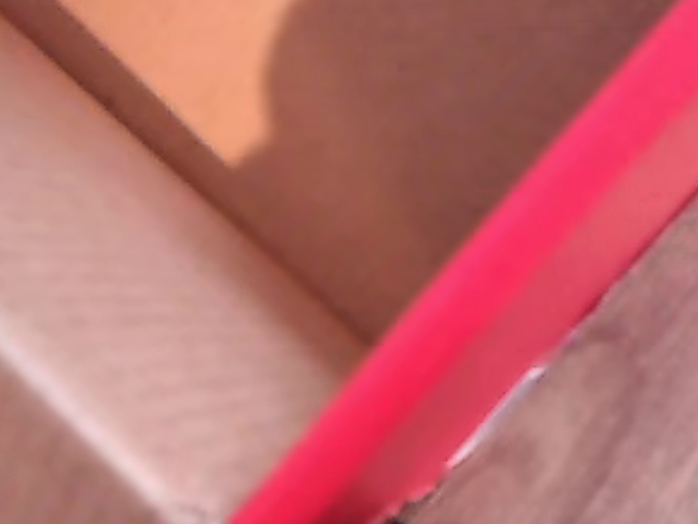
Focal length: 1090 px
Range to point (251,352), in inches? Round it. 6 inches
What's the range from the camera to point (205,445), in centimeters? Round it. 11 centimeters
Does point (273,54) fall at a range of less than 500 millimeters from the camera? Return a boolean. true
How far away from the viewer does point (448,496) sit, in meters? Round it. 0.20 meters
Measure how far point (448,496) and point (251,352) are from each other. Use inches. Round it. 3 inches
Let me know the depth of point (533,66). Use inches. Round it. 8 inches
